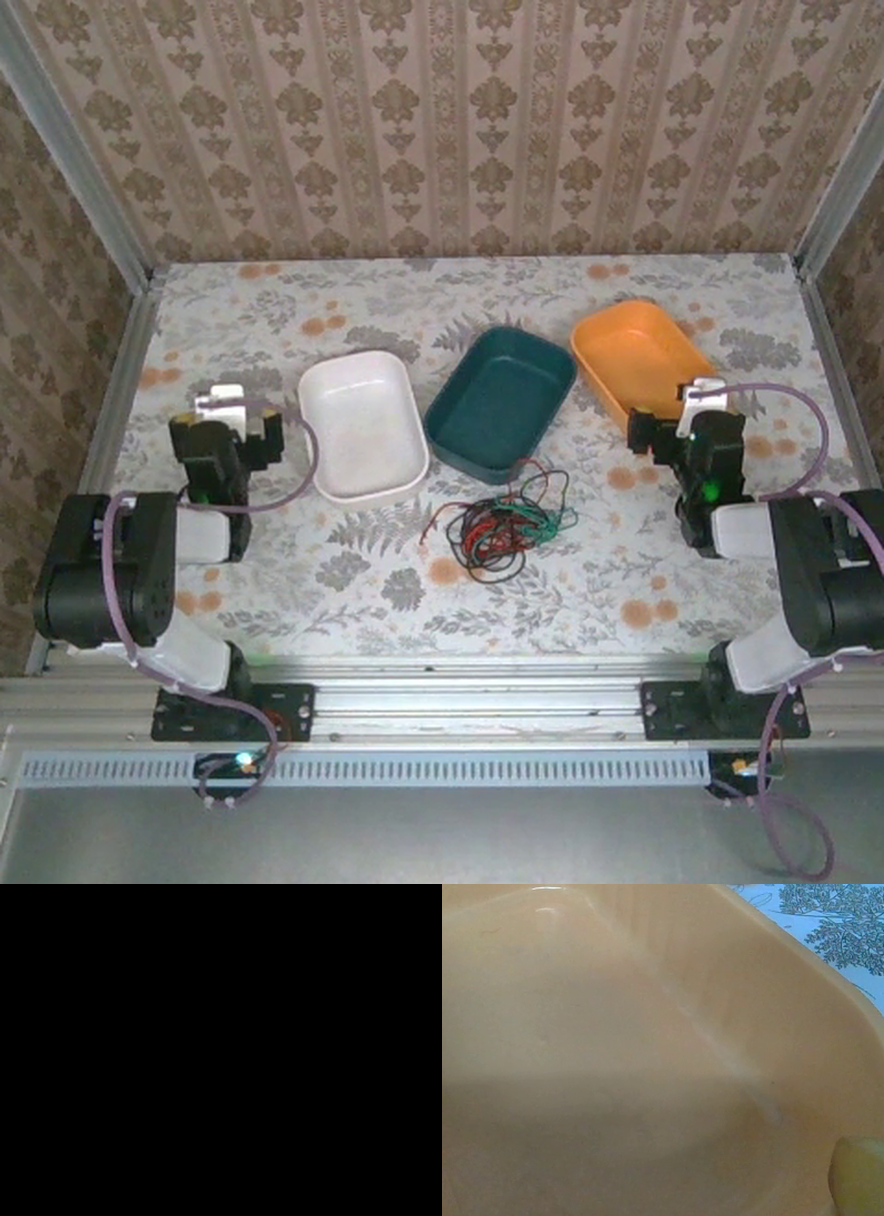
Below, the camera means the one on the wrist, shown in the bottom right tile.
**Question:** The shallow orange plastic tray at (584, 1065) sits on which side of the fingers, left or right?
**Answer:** left

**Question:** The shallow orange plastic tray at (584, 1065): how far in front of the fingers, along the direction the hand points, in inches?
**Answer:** 3.6

